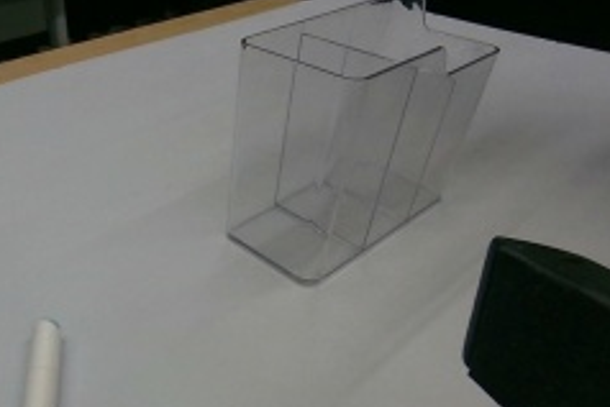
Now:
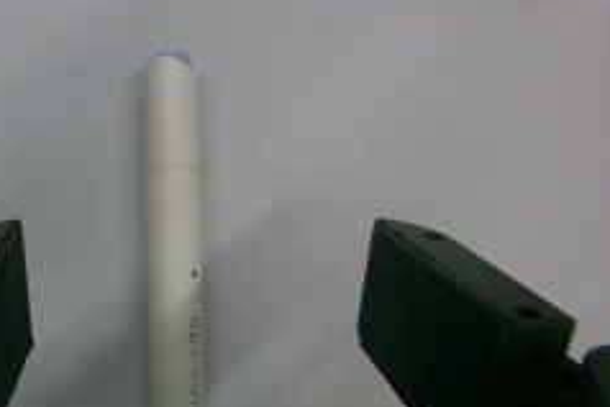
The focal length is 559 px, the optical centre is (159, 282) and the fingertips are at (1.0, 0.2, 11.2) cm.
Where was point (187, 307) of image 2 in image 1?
out of view
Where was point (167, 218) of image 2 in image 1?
[32, 391]
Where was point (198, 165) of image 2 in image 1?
[57, 368]
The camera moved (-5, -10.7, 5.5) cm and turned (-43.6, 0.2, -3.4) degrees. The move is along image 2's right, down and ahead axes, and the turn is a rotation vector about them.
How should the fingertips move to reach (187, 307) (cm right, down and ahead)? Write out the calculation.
Same point in image 1: out of view, so can't triangulate
Depth by eye ≈ 13.0 cm
Right of the camera = (x - centre x) * depth / focal length = (187 - 159) * 13.0 / 559 = 0.7 cm
Down from the camera = (y - centre y) * depth / focal length = (307 - 282) * 13.0 / 559 = 0.6 cm
From the fingertips = (right, down, depth) - fingertips = (0.7, 0.6, 13.0) - (1.0, 0.2, 11.2) = (-0.3, 0.4, 1.8) cm
Would closing now pinch that exact spot? no
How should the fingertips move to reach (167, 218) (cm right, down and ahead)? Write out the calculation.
Same point in image 1: (32, 391)
Lens distortion: small
Without the rotation = (32, 391) rotated by (43.6, -0.2, 3.4) degrees = (15, -85)
Parallax in y = -85 - 218 = -303 px
Pixels from centre = -85 - 282 = -367 px
Depth = (focal length * move down - pixels from centre * move ahead) / parallax = (559 * (-10.7) - (-367) * 5.5) / (-303) = (-5981.3 - (-2018.5)) / (-303) = -3962.8 / (-303) = 13.1 cm
Right of the camera = (x - centre x) * depth / focal length = (167 - 159) * 13.1 / 559 = 0.2 cm
Down from the camera = (y - centre y) * depth / focal length = (218 - 282) * 13.1 / 559 = -1.5 cm
From the fingertips = (right, down, depth) - fingertips = (0.2, -1.5, 13.1) - (1.0, 0.2, 11.2) = (-0.8, -1.7, 1.9) cm
Would closing now pinch that exact spot? no
